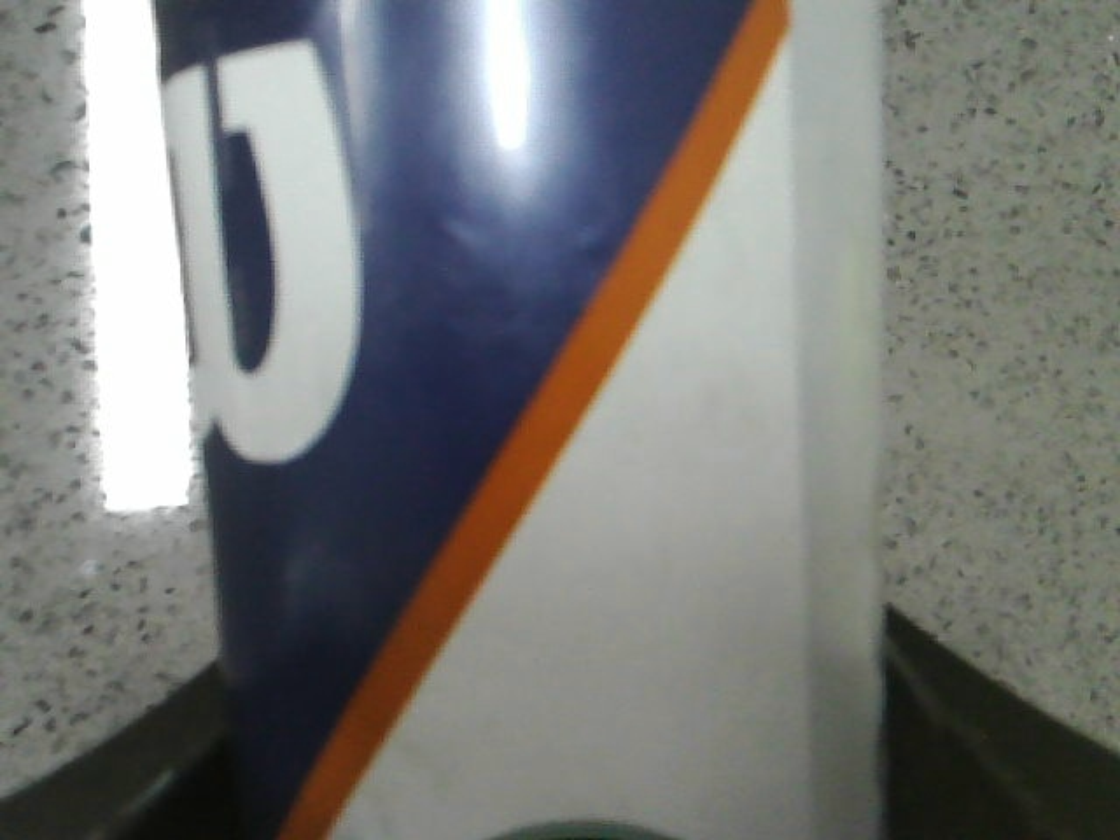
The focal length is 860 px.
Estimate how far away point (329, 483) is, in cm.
6.2
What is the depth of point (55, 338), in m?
0.148
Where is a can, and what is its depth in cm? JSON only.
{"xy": [531, 261], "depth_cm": 5.8}
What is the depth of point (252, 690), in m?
0.068
